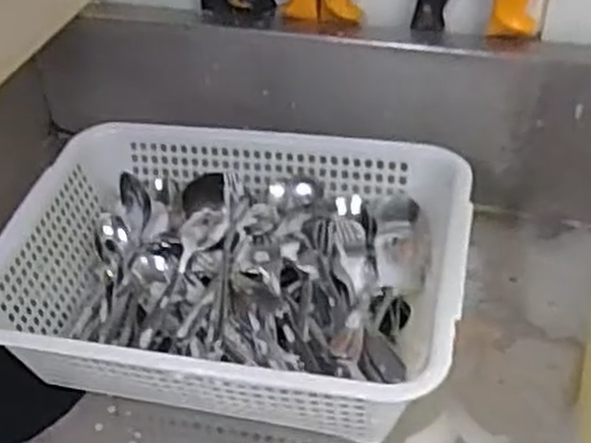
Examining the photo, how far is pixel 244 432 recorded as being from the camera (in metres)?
0.679

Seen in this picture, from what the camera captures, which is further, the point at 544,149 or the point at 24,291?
the point at 544,149

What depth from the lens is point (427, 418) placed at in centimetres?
66.8

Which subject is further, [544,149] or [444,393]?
[544,149]

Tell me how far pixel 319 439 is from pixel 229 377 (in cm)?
11.1

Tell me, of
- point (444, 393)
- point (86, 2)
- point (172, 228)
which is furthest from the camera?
point (86, 2)

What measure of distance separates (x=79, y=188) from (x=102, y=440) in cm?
27.3

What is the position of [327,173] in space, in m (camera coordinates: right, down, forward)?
(0.029, -0.047, 0.804)

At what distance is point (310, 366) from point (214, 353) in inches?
3.24

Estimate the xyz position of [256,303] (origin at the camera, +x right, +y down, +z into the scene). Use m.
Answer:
(-0.034, 0.072, 0.693)

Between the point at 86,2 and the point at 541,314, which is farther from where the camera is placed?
the point at 86,2

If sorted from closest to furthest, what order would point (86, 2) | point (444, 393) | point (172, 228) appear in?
point (444, 393) → point (172, 228) → point (86, 2)

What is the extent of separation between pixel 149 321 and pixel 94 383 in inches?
3.00

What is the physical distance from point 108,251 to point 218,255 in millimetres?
110

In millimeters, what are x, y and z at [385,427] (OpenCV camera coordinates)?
(71, 168, 657)

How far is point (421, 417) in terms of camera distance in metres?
0.668

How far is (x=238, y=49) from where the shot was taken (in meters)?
0.862

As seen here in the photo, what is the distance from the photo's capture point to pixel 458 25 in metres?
0.804

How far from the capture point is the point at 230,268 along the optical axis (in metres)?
0.718

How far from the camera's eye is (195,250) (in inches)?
28.74

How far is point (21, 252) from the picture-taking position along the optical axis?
710 millimetres

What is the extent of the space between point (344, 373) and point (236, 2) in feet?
1.396

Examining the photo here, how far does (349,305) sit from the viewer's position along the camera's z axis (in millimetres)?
690
